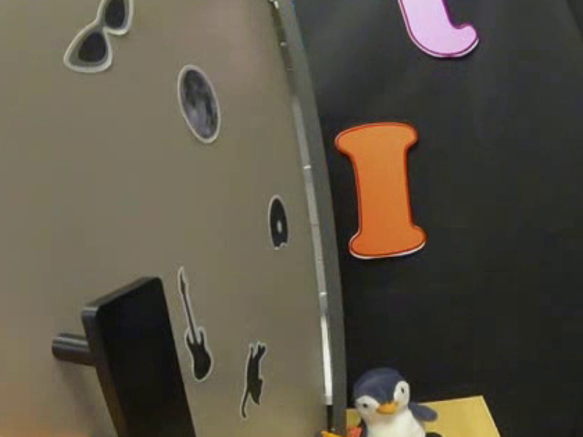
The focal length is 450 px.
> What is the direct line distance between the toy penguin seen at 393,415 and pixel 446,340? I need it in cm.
31.2 centimeters
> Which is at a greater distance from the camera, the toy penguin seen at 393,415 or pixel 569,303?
pixel 569,303
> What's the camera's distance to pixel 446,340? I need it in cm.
87.3 centimeters
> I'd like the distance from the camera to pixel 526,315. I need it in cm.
84.9 centimeters
